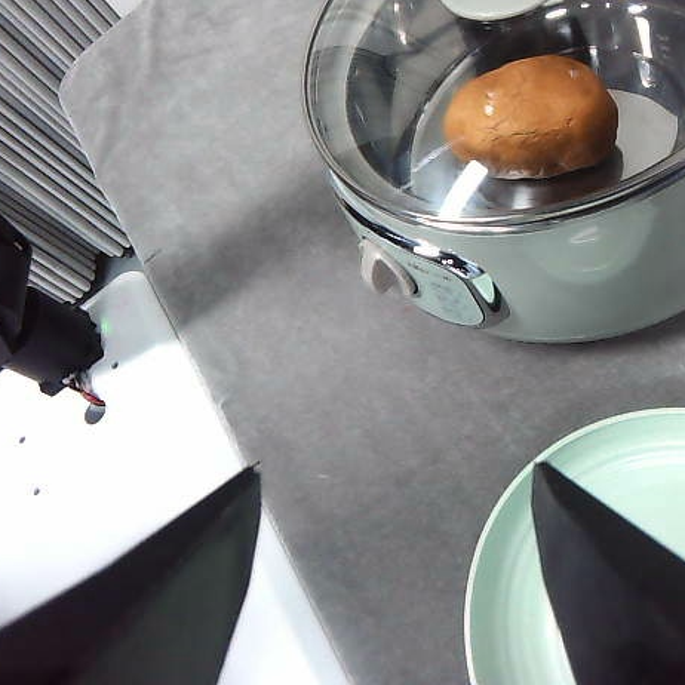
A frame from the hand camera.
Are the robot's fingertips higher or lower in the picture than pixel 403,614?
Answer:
In the picture, the robot's fingertips appear higher than pixel 403,614.
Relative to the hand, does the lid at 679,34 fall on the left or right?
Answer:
For the lid at 679,34, it's right.
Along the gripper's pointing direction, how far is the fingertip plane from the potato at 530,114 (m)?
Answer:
The potato at 530,114 is 0.253m ahead.
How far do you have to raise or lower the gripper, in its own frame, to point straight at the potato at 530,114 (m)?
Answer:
Go 0.049m up.
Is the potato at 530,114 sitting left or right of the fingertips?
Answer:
Hmm, right.
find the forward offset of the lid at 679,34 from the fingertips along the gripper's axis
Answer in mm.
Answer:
It's 298mm.
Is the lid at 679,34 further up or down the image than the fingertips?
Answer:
In the image, the lid at 679,34 appears further up.
